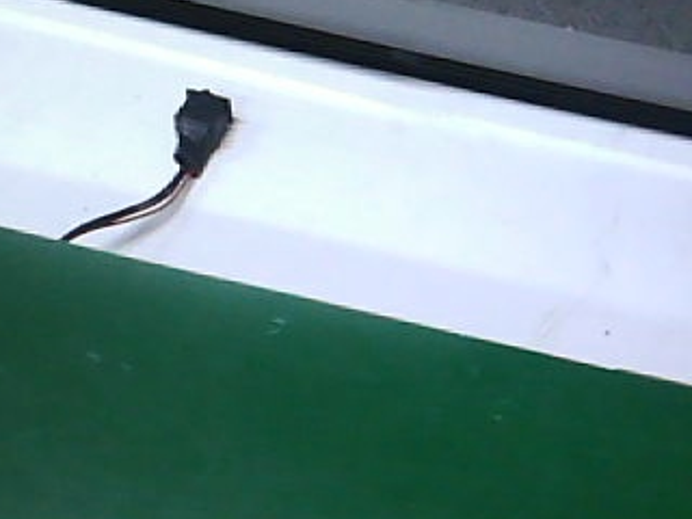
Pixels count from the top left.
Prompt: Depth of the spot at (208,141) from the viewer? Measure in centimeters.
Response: Approximately 48.0 centimeters.

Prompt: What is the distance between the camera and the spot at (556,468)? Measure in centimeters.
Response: About 31.9 centimeters from the camera.

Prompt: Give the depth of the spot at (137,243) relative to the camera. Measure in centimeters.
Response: About 45.9 centimeters.

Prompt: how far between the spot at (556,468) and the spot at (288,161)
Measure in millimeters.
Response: Looks like 215 millimeters.

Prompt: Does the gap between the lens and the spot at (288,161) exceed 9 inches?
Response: Yes

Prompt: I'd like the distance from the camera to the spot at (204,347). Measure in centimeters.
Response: Approximately 35.1 centimeters.

